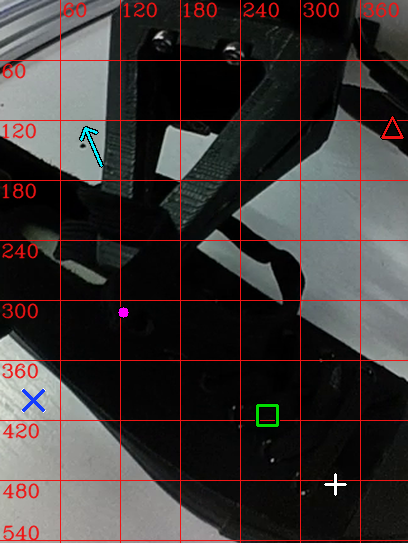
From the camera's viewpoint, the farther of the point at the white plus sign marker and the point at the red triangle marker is the point at the red triangle marker.
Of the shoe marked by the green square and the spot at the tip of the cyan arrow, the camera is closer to the shoe marked by the green square.
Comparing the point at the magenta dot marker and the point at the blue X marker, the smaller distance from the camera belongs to the point at the magenta dot marker.
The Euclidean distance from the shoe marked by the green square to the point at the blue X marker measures 10.2 centimeters.
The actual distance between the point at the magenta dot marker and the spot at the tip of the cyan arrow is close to 18.9 centimeters.
